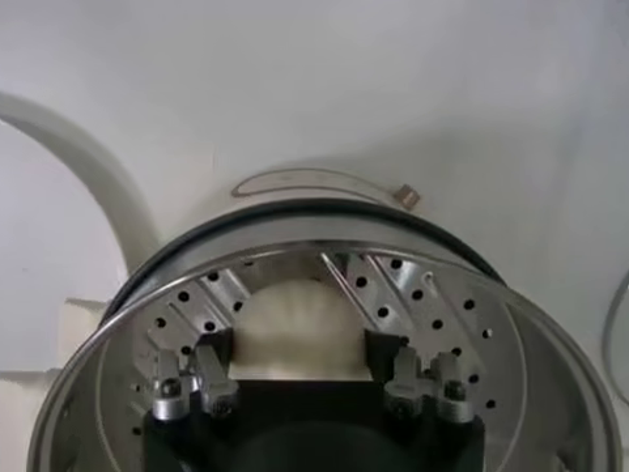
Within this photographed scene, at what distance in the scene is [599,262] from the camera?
0.453m

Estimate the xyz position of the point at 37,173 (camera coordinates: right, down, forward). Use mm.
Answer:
(-231, -52, 341)

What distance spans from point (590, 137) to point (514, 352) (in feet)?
0.791

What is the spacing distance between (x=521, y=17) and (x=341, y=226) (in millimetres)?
292

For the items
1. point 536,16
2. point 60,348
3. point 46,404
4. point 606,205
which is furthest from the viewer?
point 606,205

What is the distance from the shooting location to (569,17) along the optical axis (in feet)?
1.240

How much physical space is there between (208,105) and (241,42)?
0.185ft

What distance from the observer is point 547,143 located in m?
0.409

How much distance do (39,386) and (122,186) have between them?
20.1 cm

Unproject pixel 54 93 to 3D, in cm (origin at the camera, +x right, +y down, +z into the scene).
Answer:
(-21.3, -11.7, 33.8)

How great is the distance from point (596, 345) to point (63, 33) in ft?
1.932

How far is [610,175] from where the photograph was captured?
0.426 metres

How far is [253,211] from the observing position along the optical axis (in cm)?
23.4

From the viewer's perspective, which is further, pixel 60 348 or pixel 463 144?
pixel 463 144

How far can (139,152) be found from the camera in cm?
36.1

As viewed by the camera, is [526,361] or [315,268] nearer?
[315,268]

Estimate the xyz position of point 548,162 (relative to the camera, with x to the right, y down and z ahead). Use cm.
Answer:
(21.3, -6.7, 41.4)

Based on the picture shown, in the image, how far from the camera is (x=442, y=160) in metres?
0.400

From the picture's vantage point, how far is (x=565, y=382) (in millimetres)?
241

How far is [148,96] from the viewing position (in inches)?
13.73

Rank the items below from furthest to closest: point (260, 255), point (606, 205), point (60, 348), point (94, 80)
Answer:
1. point (606, 205)
2. point (94, 80)
3. point (60, 348)
4. point (260, 255)

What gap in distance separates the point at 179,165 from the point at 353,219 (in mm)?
212
